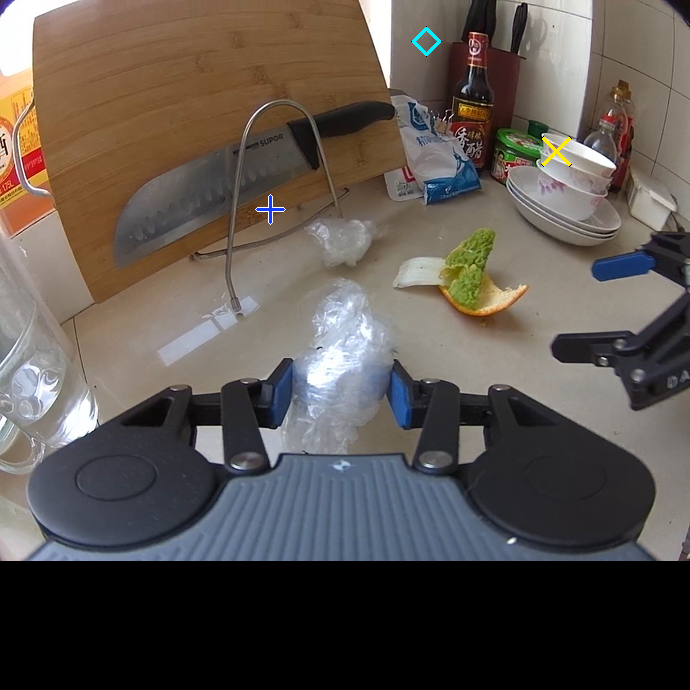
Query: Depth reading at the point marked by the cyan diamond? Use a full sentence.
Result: Measured from the camera, the point marked by the cyan diamond is 39.8 centimeters away.
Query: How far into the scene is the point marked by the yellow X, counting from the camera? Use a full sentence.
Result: Looking through the camera, the point marked by the yellow X is about 29.5 centimeters away.
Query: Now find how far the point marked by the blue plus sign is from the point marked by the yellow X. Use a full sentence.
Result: The segment joining the point marked by the yellow X and the point marked by the blue plus sign has a length of 33.4 centimeters.
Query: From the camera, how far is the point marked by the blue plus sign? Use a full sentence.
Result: The distance between the camera and the point marked by the blue plus sign comes out to 25.8 centimeters.
